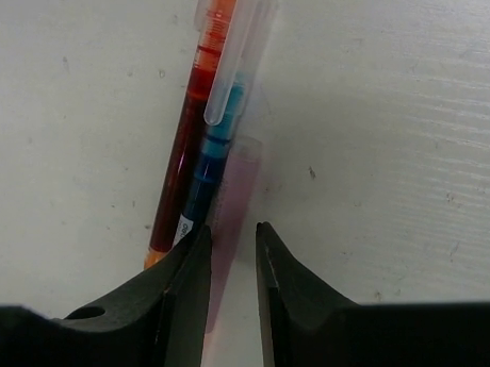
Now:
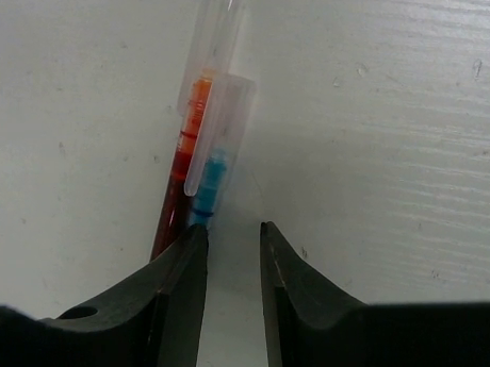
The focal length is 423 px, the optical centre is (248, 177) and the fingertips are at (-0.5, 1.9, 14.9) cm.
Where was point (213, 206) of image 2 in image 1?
[229, 132]
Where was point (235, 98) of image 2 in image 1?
[256, 15]
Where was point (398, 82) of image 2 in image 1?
out of view
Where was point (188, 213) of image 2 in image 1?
[201, 137]
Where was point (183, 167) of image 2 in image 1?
[200, 86]
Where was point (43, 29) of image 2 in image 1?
out of view
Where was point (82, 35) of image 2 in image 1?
out of view
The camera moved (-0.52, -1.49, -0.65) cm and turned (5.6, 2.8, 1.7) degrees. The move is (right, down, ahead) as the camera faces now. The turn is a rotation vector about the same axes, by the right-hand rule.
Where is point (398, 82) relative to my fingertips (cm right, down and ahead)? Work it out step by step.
Same point in image 1: out of view, so can't triangulate
Depth by eye ~ 13.4 cm
Right of the camera = (x - centre x) * depth / focal length = (398 - 248) * 13.4 / 423 = 4.8 cm
Down from the camera = (y - centre y) * depth / focal length = (82 - 177) * 13.4 / 423 = -3.0 cm
From the fingertips = (right, down, depth) - fingertips = (4.8, -3.0, 13.4) - (-0.5, 1.9, 14.9) = (5.3, -4.9, -1.5) cm
Would closing now pinch that exact spot? no
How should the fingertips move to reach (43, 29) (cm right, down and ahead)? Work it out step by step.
Same point in image 1: out of view, so can't triangulate
Depth by eye ~ 16.5 cm
Right of the camera ~ -8.1 cm
Down from the camera ~ -5.9 cm
From the fingertips = (right, down, depth) - fingertips = (-8.1, -5.9, 16.5) - (-0.5, 1.9, 14.9) = (-7.6, -7.8, 1.6) cm
Would closing now pinch that exact spot? no
